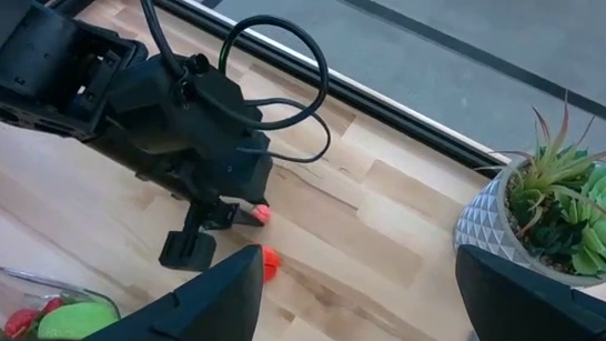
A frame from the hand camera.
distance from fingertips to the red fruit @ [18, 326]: 41.5 centimeters
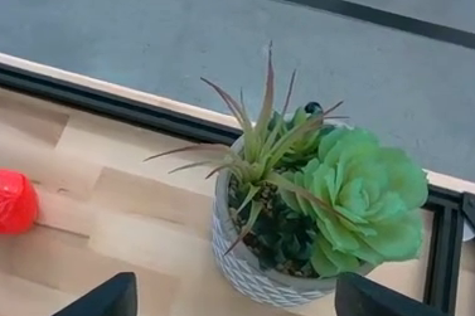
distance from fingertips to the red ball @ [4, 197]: 31.1 centimeters
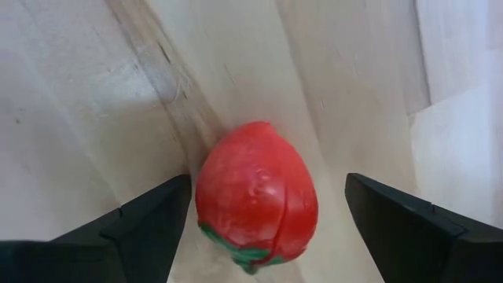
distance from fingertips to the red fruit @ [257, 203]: 3.0 centimeters
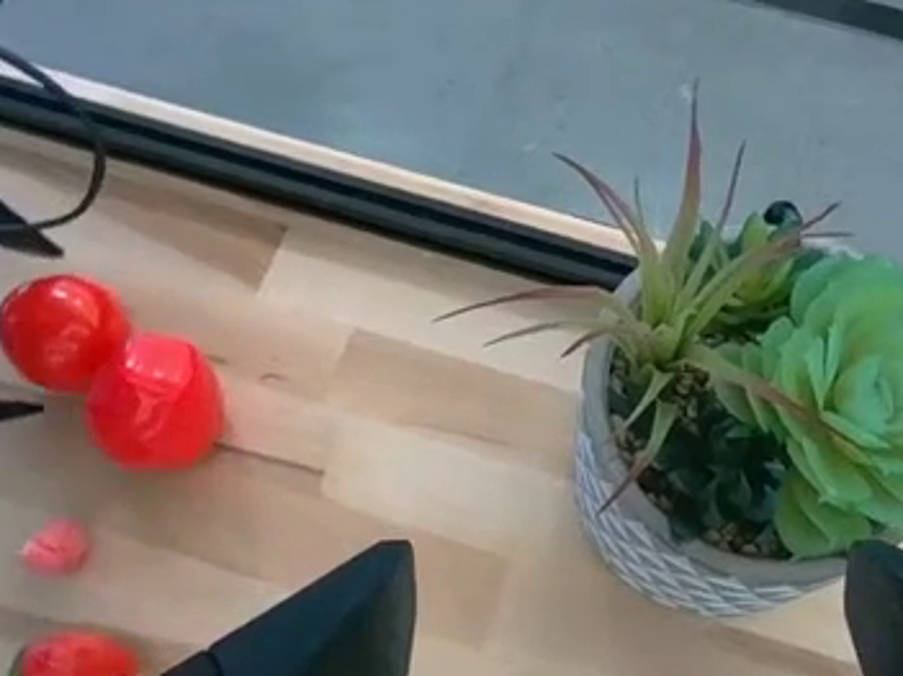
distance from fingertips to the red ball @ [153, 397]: 31.3 centimeters
